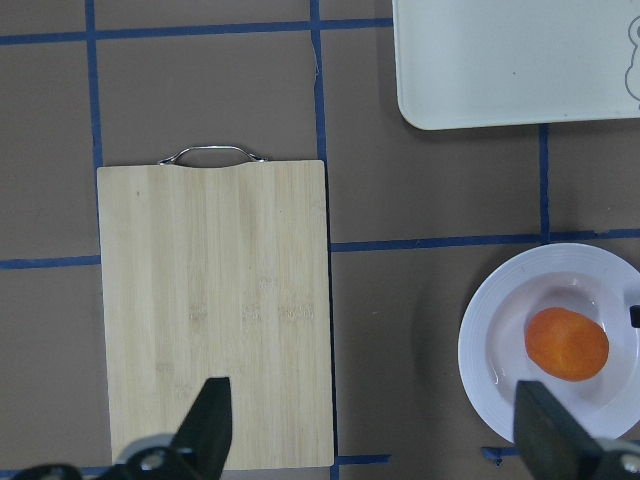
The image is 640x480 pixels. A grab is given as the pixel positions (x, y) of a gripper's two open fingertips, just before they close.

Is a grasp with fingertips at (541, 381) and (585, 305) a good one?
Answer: Yes

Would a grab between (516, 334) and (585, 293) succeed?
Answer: No

